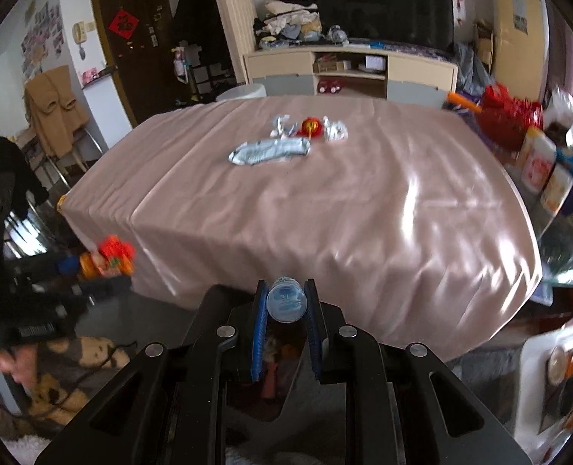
### At what distance from the camera does the point at (349,54) appear? A rough figure will do.
49 inches

### What is the distance between the camera and the flattened silver packet at (271,151)? A rough figure will do.
14 inches

### quick q: the point at (417,260) farther from cam than the small blue-capped bottle at (286,299)? (Y/N)
Y

